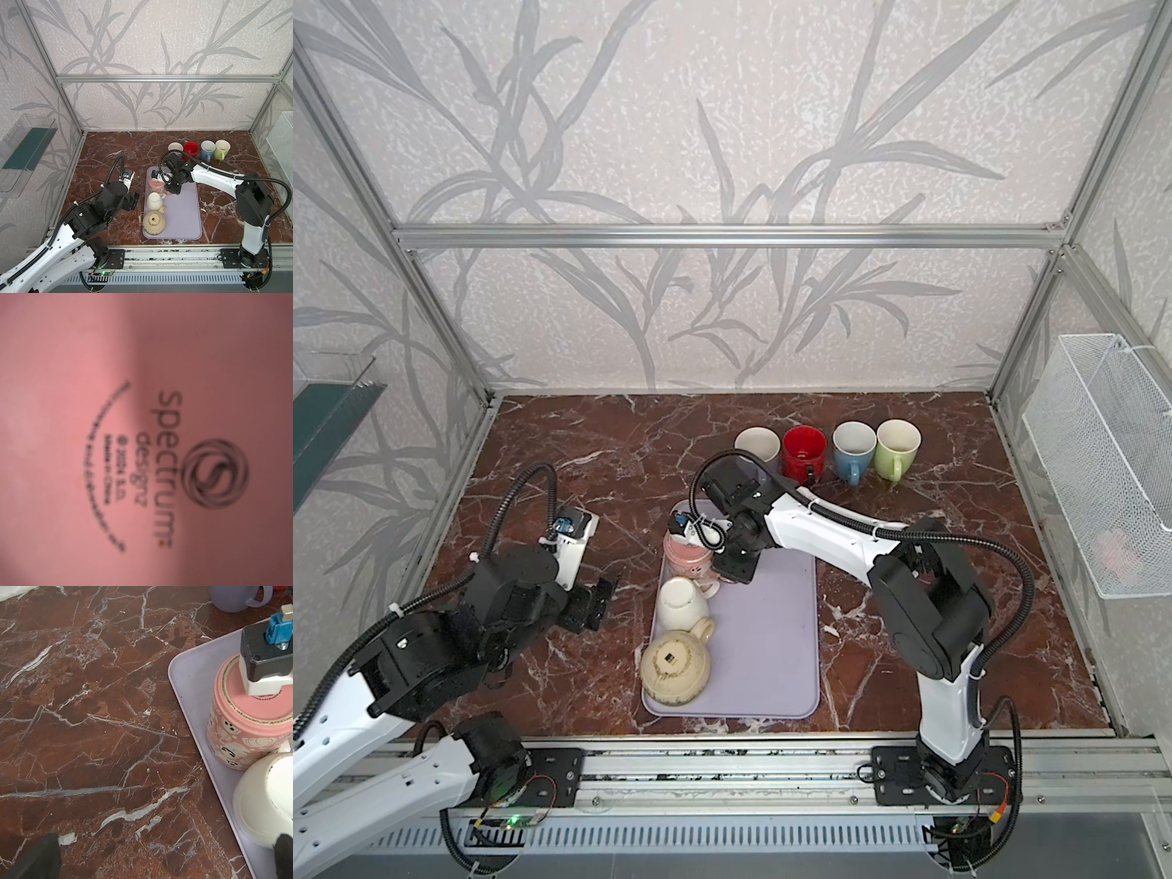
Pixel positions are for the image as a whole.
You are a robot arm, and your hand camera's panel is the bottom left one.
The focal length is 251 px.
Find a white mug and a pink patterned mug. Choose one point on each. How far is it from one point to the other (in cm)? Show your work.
White mug: pixel (285, 798), depth ≈ 19.7 cm
Pink patterned mug: pixel (250, 724), depth ≈ 21.3 cm
Difference in the image plane ≈ 5.8 cm
Depth difference = 21.3 − 19.7 = 1.6 cm
Straight-line distance = √(difference in the image plane² + depth difference²) = √(5.8² + 1.6²) = 6.0 cm
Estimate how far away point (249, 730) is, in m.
0.214
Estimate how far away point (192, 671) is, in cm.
38.1
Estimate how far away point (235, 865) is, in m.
0.271
